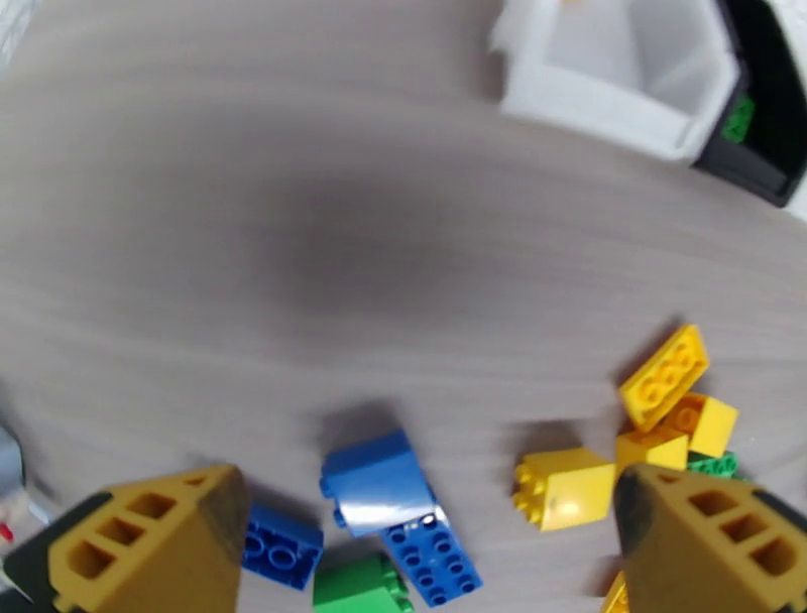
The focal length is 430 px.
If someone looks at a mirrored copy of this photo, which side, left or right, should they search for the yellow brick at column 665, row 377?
Left.
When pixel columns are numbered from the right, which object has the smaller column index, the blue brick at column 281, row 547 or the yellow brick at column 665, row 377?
The yellow brick.
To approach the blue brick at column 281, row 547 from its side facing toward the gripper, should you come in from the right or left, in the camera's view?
Right.
